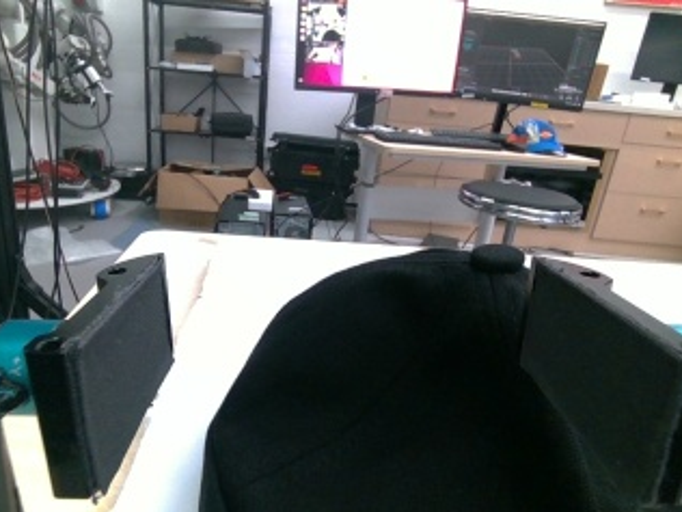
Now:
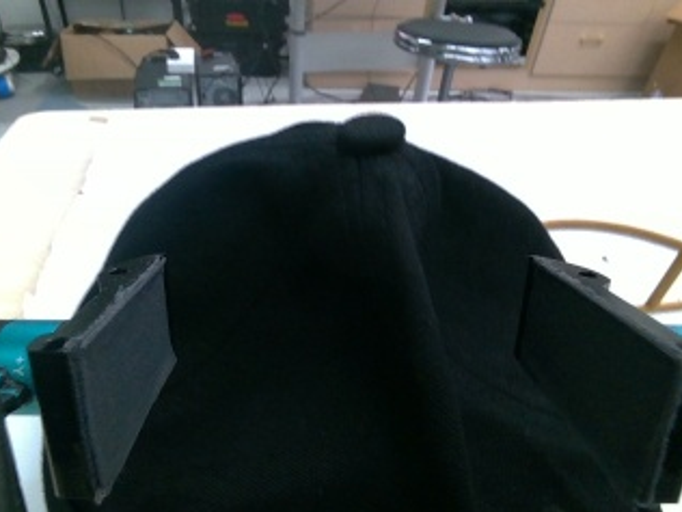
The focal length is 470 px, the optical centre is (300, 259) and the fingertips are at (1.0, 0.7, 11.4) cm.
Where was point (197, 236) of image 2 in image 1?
[351, 327]
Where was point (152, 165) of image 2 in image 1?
[258, 281]
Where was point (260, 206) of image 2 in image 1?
[404, 309]
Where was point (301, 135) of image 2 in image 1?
[436, 256]
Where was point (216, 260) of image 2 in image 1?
[365, 348]
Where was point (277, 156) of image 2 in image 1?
[420, 269]
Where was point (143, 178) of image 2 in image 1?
[251, 291]
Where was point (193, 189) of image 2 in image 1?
[348, 288]
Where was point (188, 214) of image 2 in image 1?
[345, 310]
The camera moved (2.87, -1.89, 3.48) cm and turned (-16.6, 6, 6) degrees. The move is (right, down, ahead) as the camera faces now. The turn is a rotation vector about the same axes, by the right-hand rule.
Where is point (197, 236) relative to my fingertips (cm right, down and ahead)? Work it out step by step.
Same point in image 1: (351, 327)
Lens distortion: small
Without the rotation = (351, 327) rotated by (16.6, -6, -6) degrees = (301, 187)
Disparity in x = 301 - 197 = 104 px
Pixels from centre = 301 - 300 = 1 px
Depth = (focal length * move right - pixels from centre * move ahead) / disparity = (470 * 2.87 - 1 * 3.48) / 104 = (1348.9 - 3.48) / 104 = 1345.42 / 104 = 12.9 cm
Right of the camera = (x - centre x) * depth / focal length = (197 - 300) * 12.9 / 470 = -2.8 cm
Down from the camera = (y - centre y) * depth / focal length = (236 - 259) * 12.9 / 470 = -0.6 cm
Offset = (right, down, depth) - fingertips = (-2.8, -0.6, 12.9) - (1.0, 0.7, 11.4) = (-3.8, -1.3, 1.5) cm
Between the fingers? no
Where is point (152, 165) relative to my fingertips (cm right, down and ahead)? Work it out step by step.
Same point in image 1: (258, 281)
Lens distortion: small
Without the rotation = (258, 281) rotated by (16.6, -6, -6) degrees = (201, 149)
Disparity in x = 201 - 152 = 49 px
Pixels from centre = 201 - 300 = -99 px
Depth = (focal length * move right - pixels from centre * move ahead) / disparity = (470 * 2.87 - (-99) * 3.48) / 49 = (1348.9 - (-344.52)) / 49 = 1693.42 / 49 = 34.6 cm
Right of the camera = (x - centre x) * depth / focal length = (152 - 300) * 34.6 / 470 = -10.9 cm
Down from the camera = (y - centre y) * depth / focal length = (165 - 259) * 34.6 / 470 = -6.9 cm
Offset = (right, down, depth) - fingertips = (-10.9, -6.9, 34.6) - (1.0, 0.7, 11.4) = (-11.9, -7.6, 23.2) cm
Between the fingers? no
